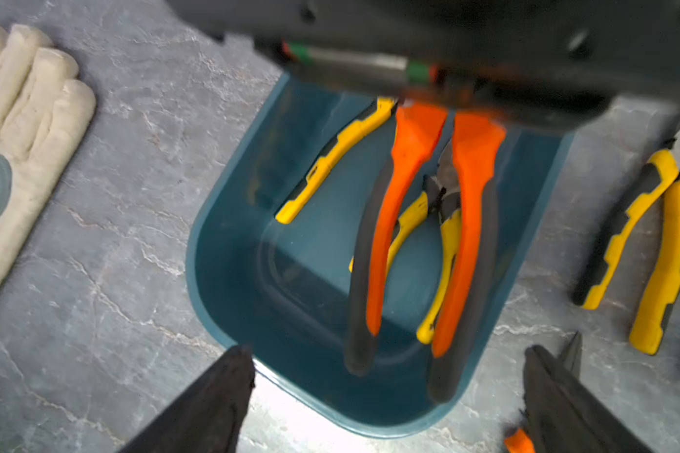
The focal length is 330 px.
**Question:** Is my end effector aligned on the orange-and-black pliers inside 20 millimetres?
**Answer:** nope

**Question:** Is my end effector aligned on the dark teal storage box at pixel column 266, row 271 inside 50 millimetres?
**Answer:** nope

**Question:** Range to the dark teal storage box (mm)? Digits only.
**Answer:** 232

